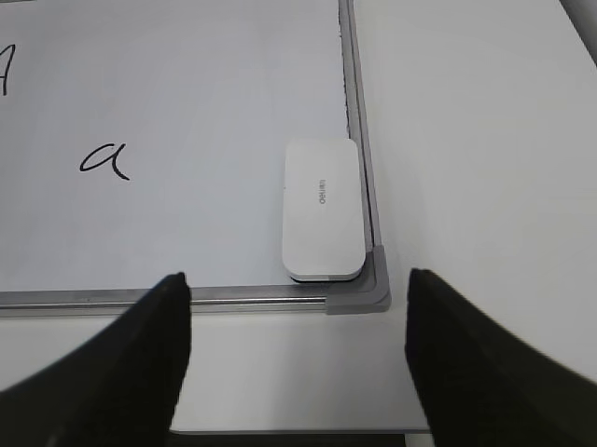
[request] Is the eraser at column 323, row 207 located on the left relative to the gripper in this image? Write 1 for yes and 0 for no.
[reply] 0
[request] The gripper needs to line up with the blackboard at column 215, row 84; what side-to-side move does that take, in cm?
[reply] left by 7.8 cm
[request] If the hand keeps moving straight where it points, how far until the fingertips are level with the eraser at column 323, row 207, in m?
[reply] 0.221 m
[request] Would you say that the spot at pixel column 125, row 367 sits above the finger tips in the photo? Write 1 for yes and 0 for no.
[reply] 0
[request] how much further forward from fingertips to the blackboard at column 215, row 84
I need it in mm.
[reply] 397 mm
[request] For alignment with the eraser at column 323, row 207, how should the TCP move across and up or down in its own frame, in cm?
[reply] right by 2.5 cm, down by 7.3 cm
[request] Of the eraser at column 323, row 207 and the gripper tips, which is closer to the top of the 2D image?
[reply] the eraser at column 323, row 207
